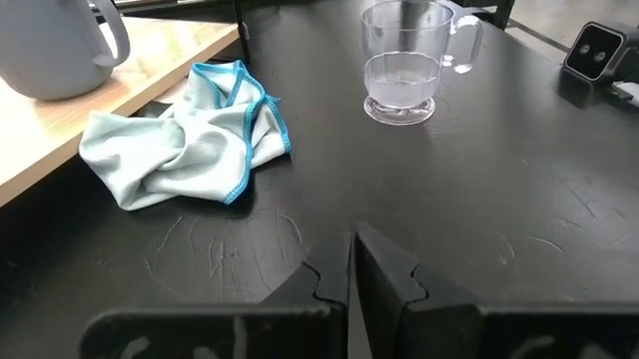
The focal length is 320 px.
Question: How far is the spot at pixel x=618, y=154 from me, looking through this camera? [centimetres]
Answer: Maybe 24.4 centimetres.

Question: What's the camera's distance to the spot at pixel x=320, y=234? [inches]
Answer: Roughly 8.3 inches.

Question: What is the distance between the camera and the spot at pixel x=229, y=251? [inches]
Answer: It's 8.1 inches away.

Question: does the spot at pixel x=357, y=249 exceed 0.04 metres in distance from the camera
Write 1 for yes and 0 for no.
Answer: 1

